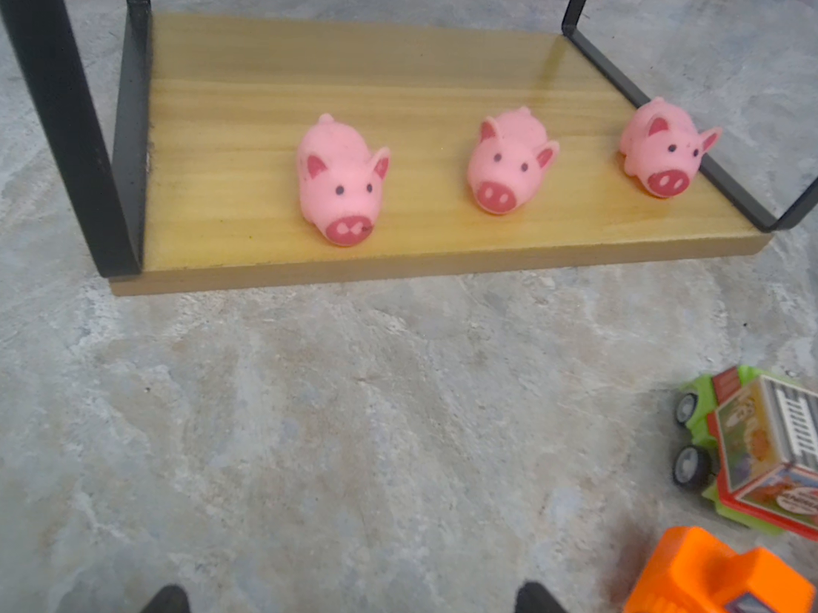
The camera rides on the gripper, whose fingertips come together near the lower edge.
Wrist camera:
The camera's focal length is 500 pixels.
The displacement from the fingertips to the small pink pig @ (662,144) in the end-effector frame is 144 millimetres right, 54 millimetres up and 174 millimetres forward.
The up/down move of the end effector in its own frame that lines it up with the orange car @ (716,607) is 20 millimetres down.
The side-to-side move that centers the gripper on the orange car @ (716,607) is 86 millimetres right.
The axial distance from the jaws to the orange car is 14 millimetres.
